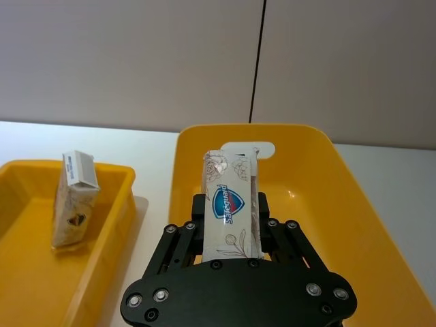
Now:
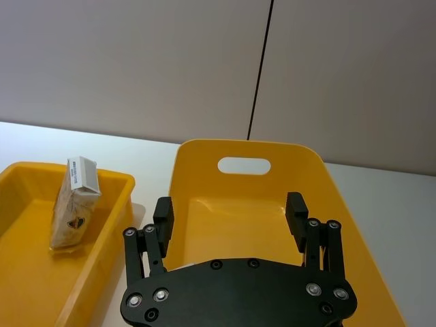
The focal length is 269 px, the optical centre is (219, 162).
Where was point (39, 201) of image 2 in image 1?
[39, 199]
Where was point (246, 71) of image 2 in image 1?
[244, 50]
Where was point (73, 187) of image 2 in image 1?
[69, 183]
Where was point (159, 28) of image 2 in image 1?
[150, 10]
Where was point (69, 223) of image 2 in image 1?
[69, 221]
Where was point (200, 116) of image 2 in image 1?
[199, 101]
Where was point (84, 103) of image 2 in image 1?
[77, 95]
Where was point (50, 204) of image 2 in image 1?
[50, 201]
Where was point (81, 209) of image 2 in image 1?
[80, 205]
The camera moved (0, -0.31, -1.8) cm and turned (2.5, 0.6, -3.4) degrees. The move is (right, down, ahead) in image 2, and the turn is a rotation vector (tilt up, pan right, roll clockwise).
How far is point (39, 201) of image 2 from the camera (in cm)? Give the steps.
In image 1: (39, 199)
Lens distortion: small
With the camera's turn undone = (39, 199) rotated by (-2.5, -0.6, 3.4) degrees = (32, 200)
Disparity in x = 32 - 39 = -7 px, too small to triangulate
Depth ≈ 40.7 cm
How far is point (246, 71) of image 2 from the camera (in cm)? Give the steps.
In image 1: (244, 50)
Lens distortion: small
With the camera's turn undone = (244, 50) rotated by (-2.5, -0.6, 3.4) degrees = (247, 65)
Disparity in y = 65 - 71 = -6 px, too small to triangulate
Depth ≈ 45.1 cm
